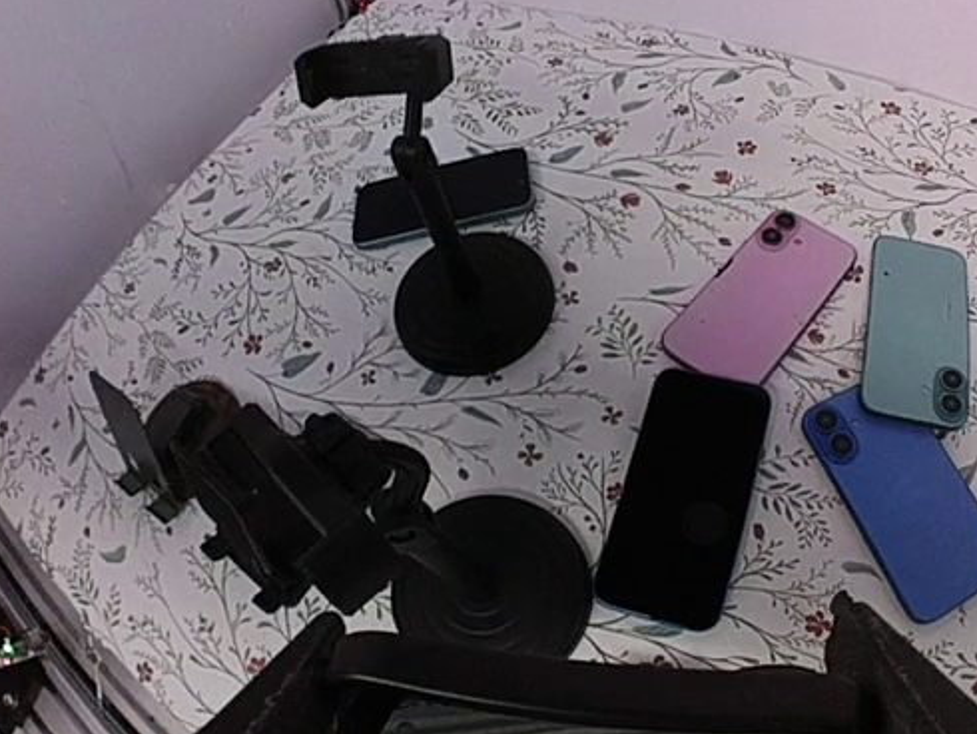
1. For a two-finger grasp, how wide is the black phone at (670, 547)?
7.0 centimeters
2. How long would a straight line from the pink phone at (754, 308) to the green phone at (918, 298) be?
11.3 centimeters
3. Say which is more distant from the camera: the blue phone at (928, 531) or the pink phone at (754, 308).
The pink phone
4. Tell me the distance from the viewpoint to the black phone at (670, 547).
34.7 centimeters
